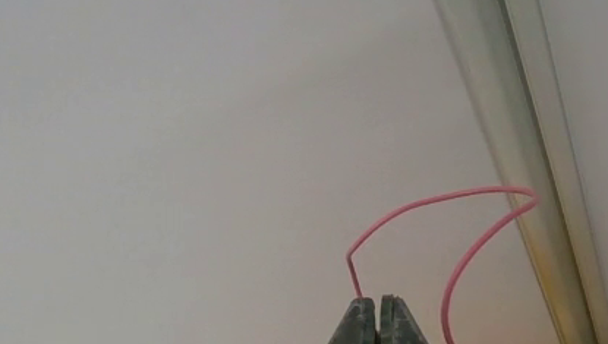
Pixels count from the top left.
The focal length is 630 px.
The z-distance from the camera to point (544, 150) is 26 cm.
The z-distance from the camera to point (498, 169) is 28 cm.
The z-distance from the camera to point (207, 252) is 30 cm.
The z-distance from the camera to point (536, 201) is 28 cm.
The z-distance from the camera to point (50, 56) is 23 cm.
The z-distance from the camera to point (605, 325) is 33 cm.
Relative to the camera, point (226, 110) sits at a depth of 25 cm.
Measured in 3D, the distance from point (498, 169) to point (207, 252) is 14 cm.
